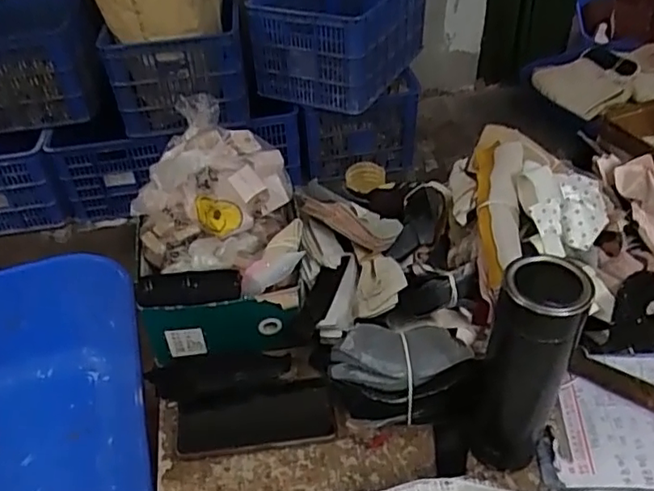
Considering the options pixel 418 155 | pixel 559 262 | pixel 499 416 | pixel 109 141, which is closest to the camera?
pixel 559 262

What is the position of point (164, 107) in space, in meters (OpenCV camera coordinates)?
(-0.487, -0.413, 1.738)

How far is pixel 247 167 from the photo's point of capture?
2.266 ft

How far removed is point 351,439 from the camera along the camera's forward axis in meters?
0.595

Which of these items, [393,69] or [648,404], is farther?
[393,69]

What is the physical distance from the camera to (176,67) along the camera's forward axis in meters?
1.640

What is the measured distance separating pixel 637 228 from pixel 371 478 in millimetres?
418

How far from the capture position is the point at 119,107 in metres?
1.778

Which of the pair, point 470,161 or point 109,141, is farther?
point 109,141

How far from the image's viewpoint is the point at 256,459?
1.895ft

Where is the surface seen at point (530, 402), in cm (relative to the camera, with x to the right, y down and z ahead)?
(17.7, 13.7, 51.3)

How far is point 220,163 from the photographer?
70.5cm

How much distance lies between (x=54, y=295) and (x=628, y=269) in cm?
83.6

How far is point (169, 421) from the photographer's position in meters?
0.603

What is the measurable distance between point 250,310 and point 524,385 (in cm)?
28.3

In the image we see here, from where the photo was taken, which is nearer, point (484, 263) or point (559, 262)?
point (559, 262)

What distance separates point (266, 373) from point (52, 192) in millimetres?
1513

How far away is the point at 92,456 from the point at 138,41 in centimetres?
112.8

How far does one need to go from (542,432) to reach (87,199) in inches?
66.63

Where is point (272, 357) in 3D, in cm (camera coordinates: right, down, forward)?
(-6.4, 13.1, 67.7)

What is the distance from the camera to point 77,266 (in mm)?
929

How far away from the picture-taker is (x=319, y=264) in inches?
28.38

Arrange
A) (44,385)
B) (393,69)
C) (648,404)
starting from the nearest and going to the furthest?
(648,404)
(44,385)
(393,69)
